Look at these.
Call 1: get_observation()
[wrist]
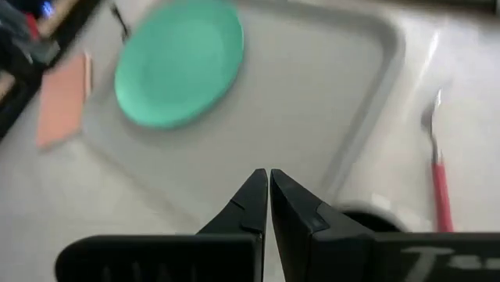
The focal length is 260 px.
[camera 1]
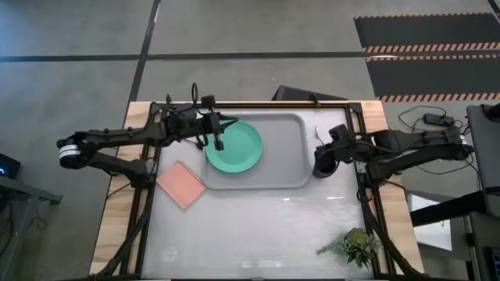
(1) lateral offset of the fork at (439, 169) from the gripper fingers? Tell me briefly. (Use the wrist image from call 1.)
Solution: 7 in right, more or less.
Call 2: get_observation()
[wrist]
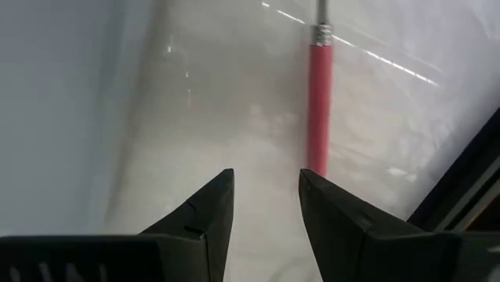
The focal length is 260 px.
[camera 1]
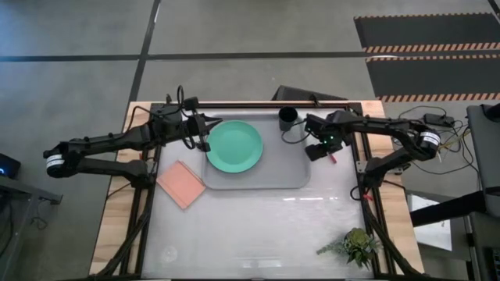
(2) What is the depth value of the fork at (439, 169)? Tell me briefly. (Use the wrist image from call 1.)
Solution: Estimated at 10 in.
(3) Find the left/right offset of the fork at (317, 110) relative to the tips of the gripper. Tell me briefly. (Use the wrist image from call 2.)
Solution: Estimate: 1 in right.
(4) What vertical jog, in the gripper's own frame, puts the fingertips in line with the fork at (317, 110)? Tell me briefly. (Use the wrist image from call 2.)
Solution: The fork at (317, 110) is 1 in up.
